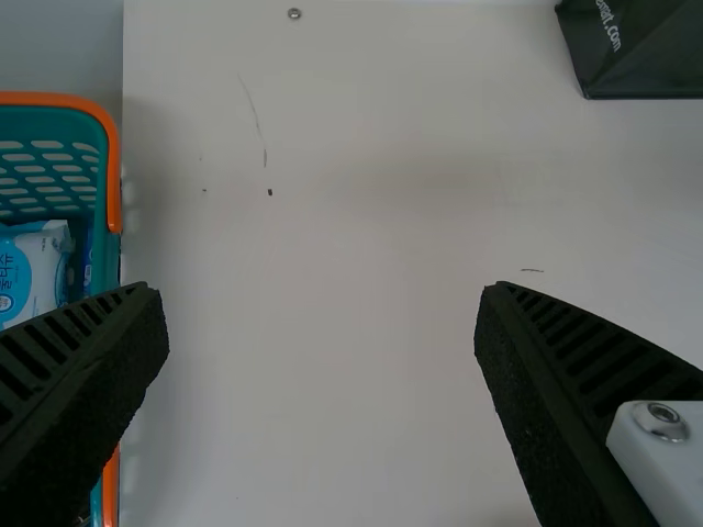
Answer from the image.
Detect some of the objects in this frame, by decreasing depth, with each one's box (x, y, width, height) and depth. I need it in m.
white blue plastic package: [0, 220, 72, 109]; 0.437 m
teal plastic basket: [0, 93, 121, 434]; 0.398 m

